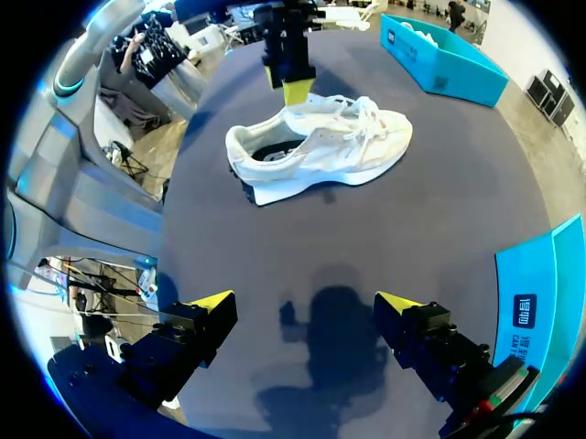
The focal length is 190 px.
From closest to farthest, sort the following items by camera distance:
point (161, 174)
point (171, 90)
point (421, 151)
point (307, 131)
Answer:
point (307, 131) < point (421, 151) < point (171, 90) < point (161, 174)

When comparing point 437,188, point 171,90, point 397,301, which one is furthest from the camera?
point 171,90

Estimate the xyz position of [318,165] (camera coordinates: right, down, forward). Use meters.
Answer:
(0.015, -0.075, 0.232)

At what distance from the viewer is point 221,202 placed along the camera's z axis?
1.043ft

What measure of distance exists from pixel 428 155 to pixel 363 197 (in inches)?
6.31

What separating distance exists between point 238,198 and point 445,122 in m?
0.46

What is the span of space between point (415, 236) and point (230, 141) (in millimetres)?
281

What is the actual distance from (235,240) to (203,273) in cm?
8.3

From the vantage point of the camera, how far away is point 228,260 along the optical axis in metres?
0.28

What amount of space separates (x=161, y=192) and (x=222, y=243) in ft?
3.20

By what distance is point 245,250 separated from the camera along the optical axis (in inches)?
11.22

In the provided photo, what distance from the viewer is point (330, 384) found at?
0.681 feet

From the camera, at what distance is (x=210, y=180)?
337 mm

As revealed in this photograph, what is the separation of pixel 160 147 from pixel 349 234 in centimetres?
237.7

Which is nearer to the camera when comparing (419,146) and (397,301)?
(397,301)

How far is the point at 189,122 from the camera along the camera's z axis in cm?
42.1

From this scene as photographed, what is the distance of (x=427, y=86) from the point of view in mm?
315

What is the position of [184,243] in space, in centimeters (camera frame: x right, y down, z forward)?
(-22.7, 3.5, 30.8)

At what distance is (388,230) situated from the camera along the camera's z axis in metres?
0.26

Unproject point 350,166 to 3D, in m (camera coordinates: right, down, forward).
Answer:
(0.060, -0.079, 0.248)

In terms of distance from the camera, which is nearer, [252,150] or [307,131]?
[307,131]

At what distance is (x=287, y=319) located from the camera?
24.7 cm
